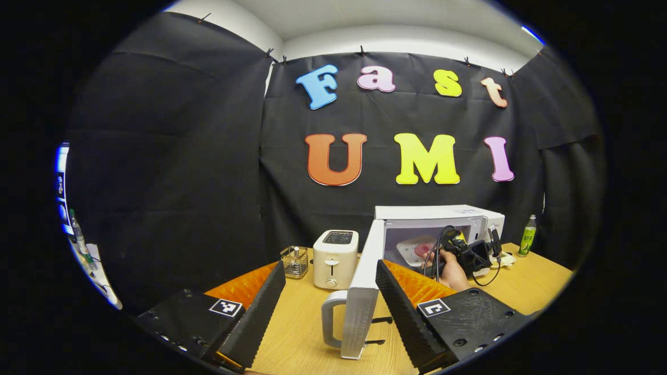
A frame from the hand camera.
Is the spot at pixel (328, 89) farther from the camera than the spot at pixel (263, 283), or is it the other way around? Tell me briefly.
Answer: The spot at pixel (328, 89).
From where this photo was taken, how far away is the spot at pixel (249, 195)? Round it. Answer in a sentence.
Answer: Its depth is about 32 inches.
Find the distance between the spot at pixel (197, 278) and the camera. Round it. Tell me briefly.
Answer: Maybe 21 inches.
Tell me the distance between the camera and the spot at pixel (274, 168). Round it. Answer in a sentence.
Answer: The depth is 35 inches.
